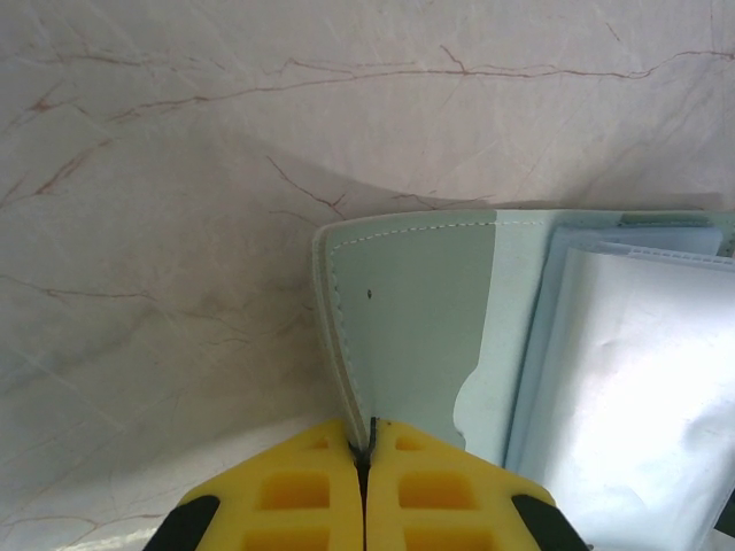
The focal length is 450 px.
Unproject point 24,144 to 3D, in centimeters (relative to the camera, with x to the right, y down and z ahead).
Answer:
(-5.0, -2.0, 6.6)

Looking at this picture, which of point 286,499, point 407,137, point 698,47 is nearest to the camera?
point 286,499

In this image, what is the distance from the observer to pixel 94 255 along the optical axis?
7.5 cm

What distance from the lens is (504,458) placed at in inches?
5.31

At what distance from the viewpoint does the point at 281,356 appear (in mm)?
97

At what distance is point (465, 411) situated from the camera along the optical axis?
121 millimetres

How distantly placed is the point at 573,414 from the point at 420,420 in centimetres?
4.1

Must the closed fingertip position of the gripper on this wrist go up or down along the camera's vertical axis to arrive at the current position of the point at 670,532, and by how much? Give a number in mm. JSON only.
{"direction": "down", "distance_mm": 38}

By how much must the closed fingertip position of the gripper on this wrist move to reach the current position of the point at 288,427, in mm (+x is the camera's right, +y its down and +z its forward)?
(-17, -1, 11)

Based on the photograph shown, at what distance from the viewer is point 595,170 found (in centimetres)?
12.1

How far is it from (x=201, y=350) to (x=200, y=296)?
1.1cm

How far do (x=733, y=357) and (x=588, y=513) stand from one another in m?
0.059

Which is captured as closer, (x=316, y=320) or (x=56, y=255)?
(x=56, y=255)

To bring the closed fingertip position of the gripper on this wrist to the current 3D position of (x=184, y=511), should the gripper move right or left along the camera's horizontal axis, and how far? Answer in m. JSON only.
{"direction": "left", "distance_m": 0.024}

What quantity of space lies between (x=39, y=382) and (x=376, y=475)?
0.197 ft

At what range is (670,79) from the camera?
0.122 meters

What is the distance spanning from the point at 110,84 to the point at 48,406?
56mm

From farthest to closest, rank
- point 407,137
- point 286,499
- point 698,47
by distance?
1. point 698,47
2. point 407,137
3. point 286,499

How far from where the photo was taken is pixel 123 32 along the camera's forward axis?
67 millimetres

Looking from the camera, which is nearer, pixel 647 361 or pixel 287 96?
pixel 287 96

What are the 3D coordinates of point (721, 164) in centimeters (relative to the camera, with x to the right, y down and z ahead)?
(11.8, -3.7, 14.6)

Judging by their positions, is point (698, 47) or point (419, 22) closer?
point (419, 22)

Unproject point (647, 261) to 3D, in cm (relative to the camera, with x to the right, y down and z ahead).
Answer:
(6.7, -0.4, 10.4)

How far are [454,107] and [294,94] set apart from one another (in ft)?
0.116

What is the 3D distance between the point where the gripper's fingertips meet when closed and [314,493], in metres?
0.024

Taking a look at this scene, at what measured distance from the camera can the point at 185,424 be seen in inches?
3.62

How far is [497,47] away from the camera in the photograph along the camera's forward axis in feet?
0.314
